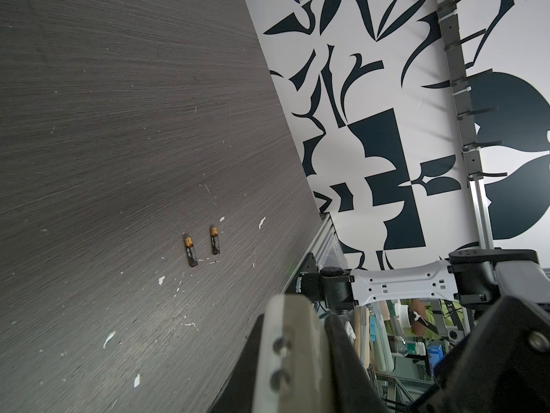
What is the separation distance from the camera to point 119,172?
1.033ft

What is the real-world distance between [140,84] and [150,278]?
26.0cm

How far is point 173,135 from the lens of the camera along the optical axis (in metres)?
0.384

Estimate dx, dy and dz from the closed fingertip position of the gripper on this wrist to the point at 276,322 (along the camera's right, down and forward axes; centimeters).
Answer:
(-0.8, -1.5, -2.4)

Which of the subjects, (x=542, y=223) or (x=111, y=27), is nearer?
(x=111, y=27)

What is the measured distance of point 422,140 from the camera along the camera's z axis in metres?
0.596

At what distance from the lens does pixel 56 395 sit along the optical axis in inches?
9.68

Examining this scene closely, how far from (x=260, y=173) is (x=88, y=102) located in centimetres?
32.0

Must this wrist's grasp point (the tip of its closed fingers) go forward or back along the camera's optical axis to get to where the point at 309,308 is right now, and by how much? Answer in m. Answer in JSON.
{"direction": "back", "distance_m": 0.021}

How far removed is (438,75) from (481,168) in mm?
245

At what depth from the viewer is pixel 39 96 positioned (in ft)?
0.870

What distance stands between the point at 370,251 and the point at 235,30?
2.454 feet

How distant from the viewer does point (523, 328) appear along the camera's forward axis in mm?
92

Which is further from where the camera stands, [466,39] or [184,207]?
[466,39]

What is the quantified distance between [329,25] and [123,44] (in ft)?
1.663

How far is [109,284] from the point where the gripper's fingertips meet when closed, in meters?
0.279

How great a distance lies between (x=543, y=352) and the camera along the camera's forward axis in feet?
0.289

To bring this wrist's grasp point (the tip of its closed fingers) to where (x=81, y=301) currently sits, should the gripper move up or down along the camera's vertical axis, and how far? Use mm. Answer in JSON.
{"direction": "down", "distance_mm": 45}

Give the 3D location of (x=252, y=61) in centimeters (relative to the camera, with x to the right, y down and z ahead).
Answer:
(-5.7, -35.3, 59.7)

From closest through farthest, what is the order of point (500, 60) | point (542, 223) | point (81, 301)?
point (81, 301)
point (500, 60)
point (542, 223)

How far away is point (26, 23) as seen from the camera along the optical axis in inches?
10.46

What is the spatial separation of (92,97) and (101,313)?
0.240 metres

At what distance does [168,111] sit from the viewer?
38.5 centimetres

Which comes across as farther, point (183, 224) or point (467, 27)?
point (467, 27)

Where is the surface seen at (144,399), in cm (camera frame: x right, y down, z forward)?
(-15.3, 21.3, 30.0)

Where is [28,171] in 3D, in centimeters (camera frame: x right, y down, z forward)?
(-24.1, -3.2, 25.2)

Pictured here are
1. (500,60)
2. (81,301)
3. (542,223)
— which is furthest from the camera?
(542,223)
